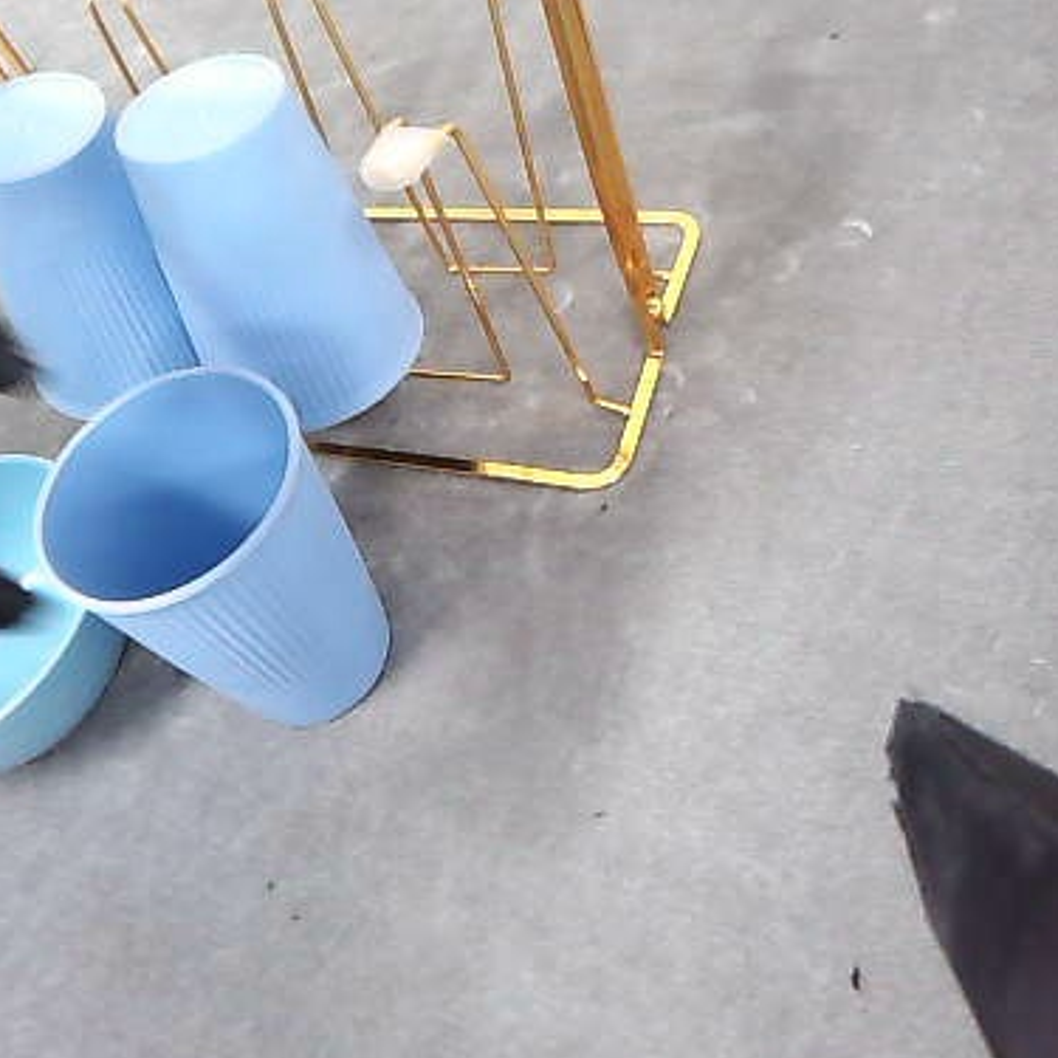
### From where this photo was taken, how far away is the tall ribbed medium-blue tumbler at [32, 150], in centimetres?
About 41.1 centimetres

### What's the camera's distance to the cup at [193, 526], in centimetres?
About 40.4 centimetres

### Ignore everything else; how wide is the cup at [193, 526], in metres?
About 0.072 metres

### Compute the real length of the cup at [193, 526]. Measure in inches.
About 4.4 inches

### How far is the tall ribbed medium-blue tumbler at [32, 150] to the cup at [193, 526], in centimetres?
About 13.2 centimetres

